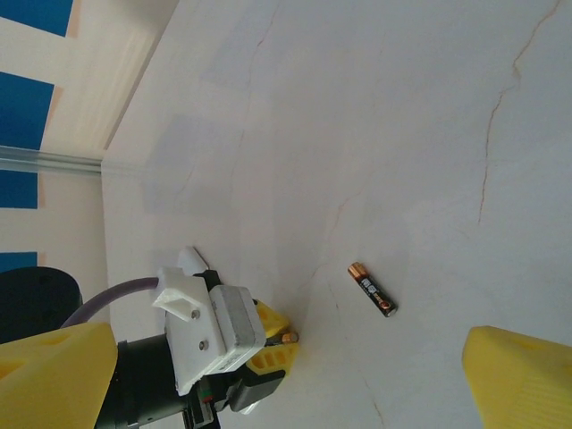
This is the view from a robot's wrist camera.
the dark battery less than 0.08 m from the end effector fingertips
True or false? false
